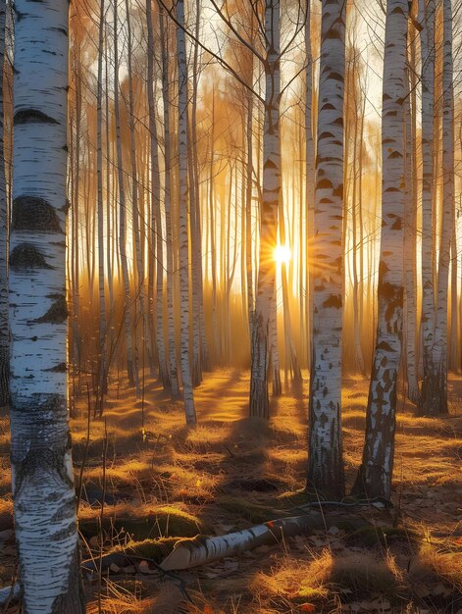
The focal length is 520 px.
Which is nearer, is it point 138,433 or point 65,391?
point 65,391

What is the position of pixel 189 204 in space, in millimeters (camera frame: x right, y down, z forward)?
(-1215, -3023, 15414)

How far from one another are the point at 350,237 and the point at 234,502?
56.4 ft

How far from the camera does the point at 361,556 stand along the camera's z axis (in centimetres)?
322

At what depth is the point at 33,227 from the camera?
2.05m

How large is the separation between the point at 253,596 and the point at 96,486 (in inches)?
85.8

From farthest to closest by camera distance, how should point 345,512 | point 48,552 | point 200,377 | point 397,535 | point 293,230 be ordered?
point 293,230 > point 200,377 > point 345,512 > point 397,535 > point 48,552

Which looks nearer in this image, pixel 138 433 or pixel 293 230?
pixel 138 433

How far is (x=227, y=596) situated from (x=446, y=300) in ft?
29.2

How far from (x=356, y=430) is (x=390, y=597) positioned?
5656 mm

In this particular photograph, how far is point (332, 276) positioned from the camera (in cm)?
482

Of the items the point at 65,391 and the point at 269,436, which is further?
the point at 269,436

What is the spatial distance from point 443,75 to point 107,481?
903 cm

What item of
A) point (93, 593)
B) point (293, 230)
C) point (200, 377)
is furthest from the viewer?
point (293, 230)

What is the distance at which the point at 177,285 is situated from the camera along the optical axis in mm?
22625

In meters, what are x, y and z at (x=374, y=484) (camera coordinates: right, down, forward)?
(1.28, 1.58, 4.66)

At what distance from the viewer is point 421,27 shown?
499 cm

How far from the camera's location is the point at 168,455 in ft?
20.4

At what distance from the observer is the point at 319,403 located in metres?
4.87

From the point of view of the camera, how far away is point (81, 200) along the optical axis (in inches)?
913

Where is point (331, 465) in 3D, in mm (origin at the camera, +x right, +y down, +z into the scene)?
(933, 1477, 4875)

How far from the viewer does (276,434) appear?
25.9ft

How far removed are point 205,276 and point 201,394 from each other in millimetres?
15515
